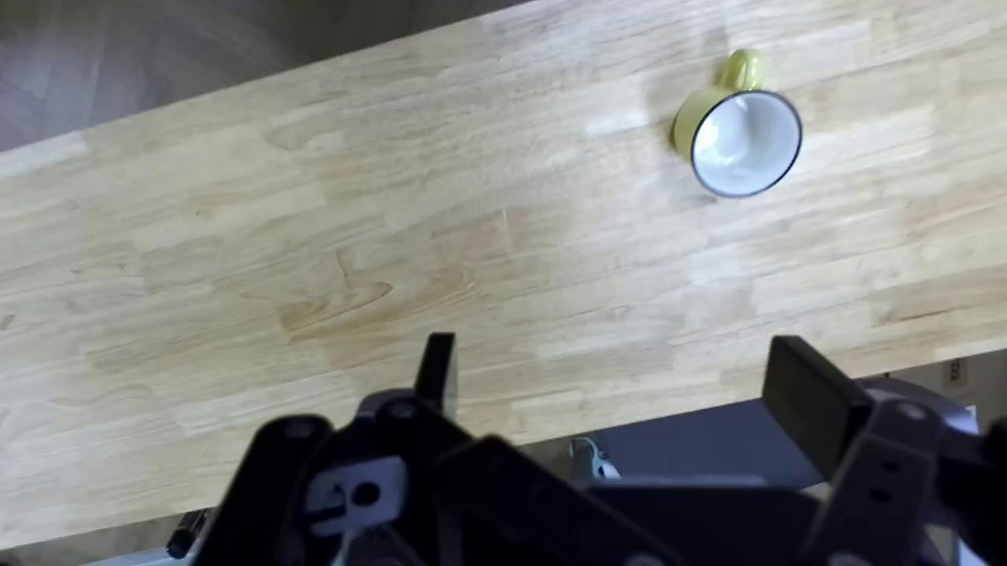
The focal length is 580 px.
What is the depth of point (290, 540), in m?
0.083
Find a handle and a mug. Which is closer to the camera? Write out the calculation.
Handle: at (743, 67), depth: about 50.8 cm
Mug: at (735, 130), depth: about 58.4 cm
Compare the depths: 50.8 < 58.4
Answer: handle
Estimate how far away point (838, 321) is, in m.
0.684
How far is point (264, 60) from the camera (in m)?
1.239
